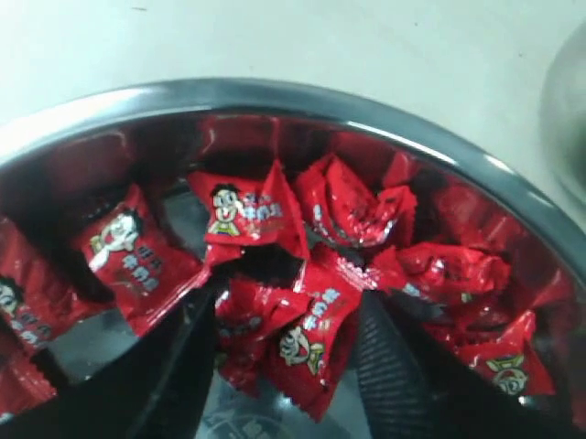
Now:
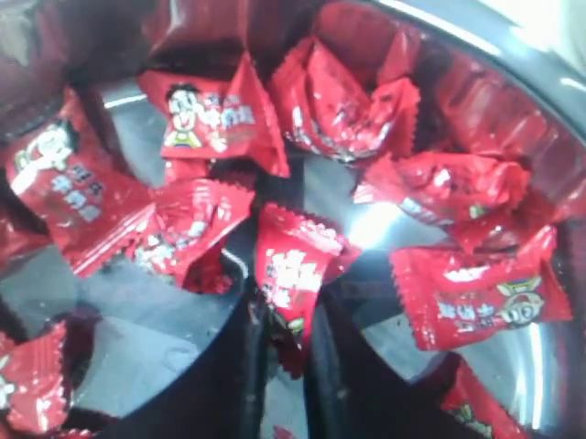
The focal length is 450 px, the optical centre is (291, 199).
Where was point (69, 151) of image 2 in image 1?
[136, 235]
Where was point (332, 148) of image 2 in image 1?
[346, 239]
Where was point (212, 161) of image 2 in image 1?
[246, 247]
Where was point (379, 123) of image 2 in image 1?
[384, 220]
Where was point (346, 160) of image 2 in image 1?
[357, 248]
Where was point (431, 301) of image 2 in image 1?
hidden
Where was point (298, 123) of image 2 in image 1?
[318, 218]
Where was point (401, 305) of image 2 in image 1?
hidden
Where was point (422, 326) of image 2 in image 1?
hidden
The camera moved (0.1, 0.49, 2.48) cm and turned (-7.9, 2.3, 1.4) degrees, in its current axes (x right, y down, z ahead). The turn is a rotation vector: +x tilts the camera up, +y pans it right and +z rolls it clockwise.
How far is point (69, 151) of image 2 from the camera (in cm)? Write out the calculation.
In image 1: (136, 235)
Lens distortion: small
With the camera's turn undone = (136, 235) rotated by (7.9, -2.3, -1.4) degrees = (116, 177)
Parallax in x = 116 - 69 = 47 px
Pixels from centre = 116 - 291 = -175 px
Depth = (focal length · move right - pixels from centre · move ahead) / parallax = (450 · 0.1 - (-175) · 2.48) / 47 = (45 - (-434)) / 47 = 479 / 47 = 10.2 cm
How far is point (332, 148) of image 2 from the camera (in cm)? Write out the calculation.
In image 1: (346, 239)
Lens distortion: small
With the camera's turn undone = (346, 239) rotated by (7.9, -2.3, -1.4) degrees = (328, 176)
Parallax in y = 176 - 148 = 28 px
Pixels from centre = 176 - 199 = -23 px
Depth = (focal length · move down - pixels from centre · move ahead) / parallax = (450 · 0.49 - (-23) · 2.48) / 28 = (220.5 - (-57.04)) / 28 = 277.54 / 28 = 9.9 cm
